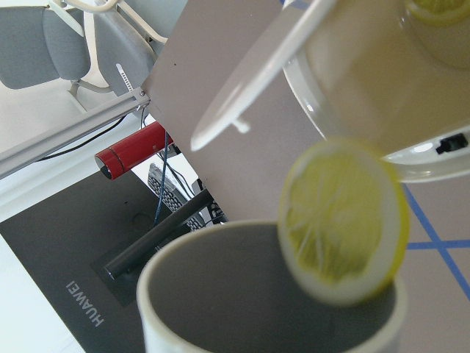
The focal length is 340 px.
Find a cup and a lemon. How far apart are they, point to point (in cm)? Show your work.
Cup: pixel (217, 292), depth ≈ 14.1 cm
Lemon: pixel (343, 220), depth ≈ 13.4 cm
Gap in the image plane ≈ 5.9 cm
Depth gap = 14.1 − 13.4 = 0.7 cm
Straight-line distance = √(gap in the image plane² + depth gap²) = √(5.9² + 0.7²) = 5.9 cm
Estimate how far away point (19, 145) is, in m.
0.535
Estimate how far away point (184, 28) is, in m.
0.473
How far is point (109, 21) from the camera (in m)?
1.418
